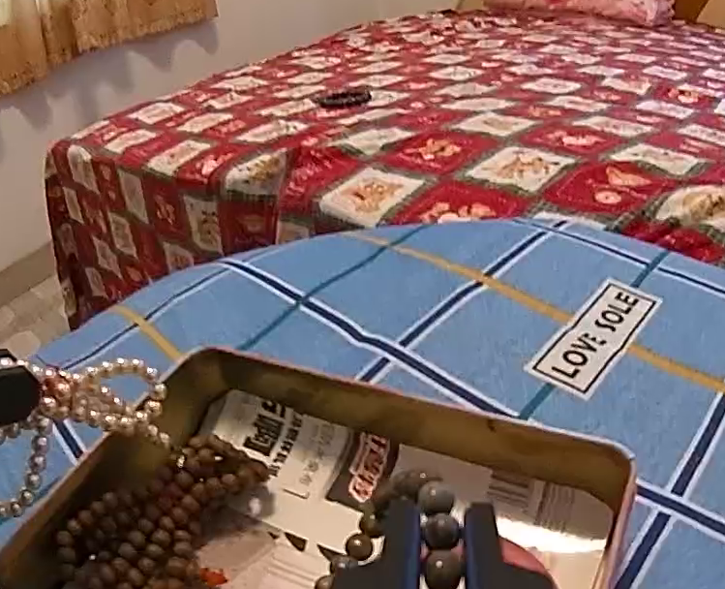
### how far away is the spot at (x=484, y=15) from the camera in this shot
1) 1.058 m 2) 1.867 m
2) 1.867 m

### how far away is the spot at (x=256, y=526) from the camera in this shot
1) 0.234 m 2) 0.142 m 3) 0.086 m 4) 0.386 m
1) 0.234 m

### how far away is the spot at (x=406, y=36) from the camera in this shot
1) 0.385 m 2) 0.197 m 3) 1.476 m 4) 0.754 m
3) 1.476 m

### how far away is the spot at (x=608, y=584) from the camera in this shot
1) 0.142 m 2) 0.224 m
1) 0.142 m

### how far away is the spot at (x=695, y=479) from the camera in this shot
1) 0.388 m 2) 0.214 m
2) 0.214 m

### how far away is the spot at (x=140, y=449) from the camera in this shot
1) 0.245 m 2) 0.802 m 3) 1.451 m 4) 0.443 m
1) 0.245 m

